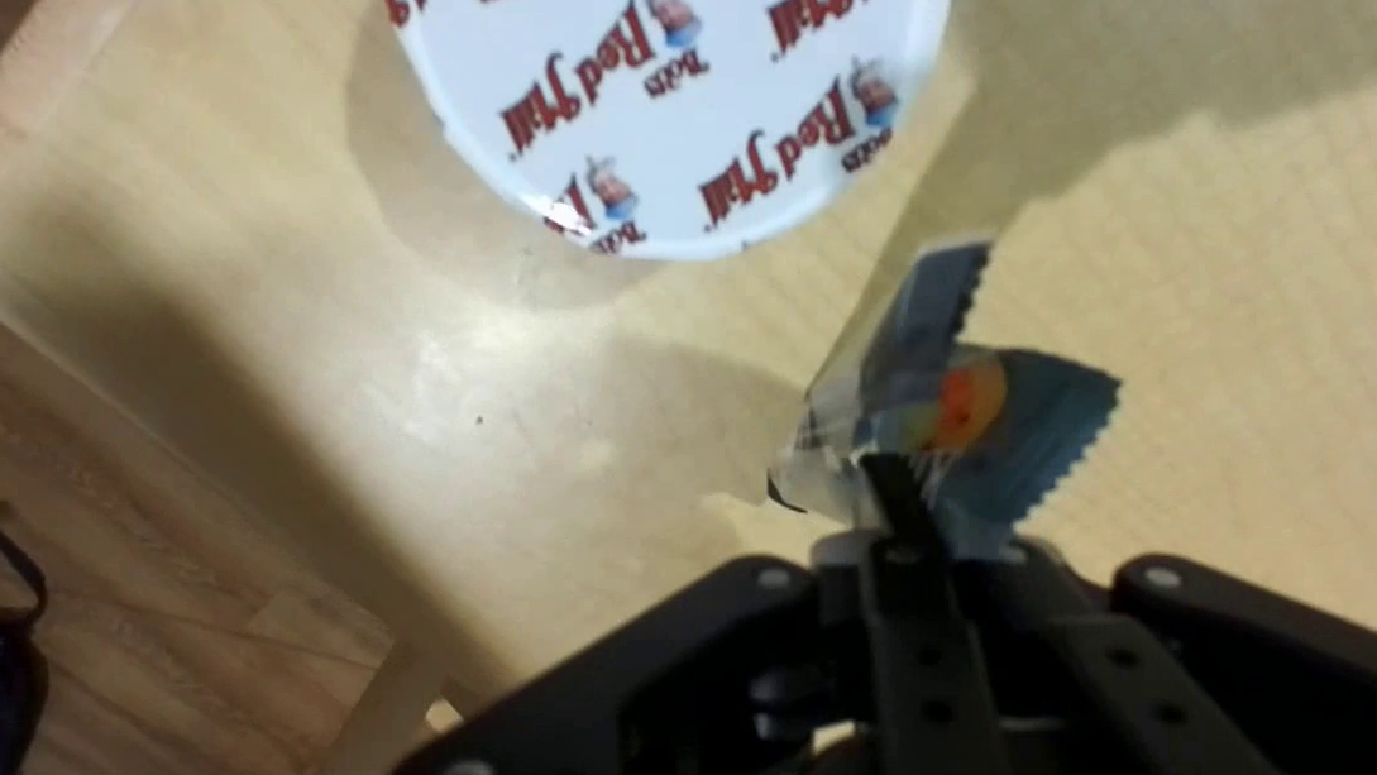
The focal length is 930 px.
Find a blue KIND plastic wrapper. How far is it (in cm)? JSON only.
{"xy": [991, 412], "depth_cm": 13.8}
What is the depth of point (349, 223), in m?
0.26
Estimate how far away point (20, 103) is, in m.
0.25
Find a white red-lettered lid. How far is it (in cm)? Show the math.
Location: (665, 103)
Edges: (438, 115), (897, 115)
Span in pixels = 897 − 438 = 459 px
Real span ≈ 8.4 cm
Depth = focal length × real span / span in pixels = 930 × 8.4 / 459 = 17.0 cm
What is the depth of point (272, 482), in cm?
30.2
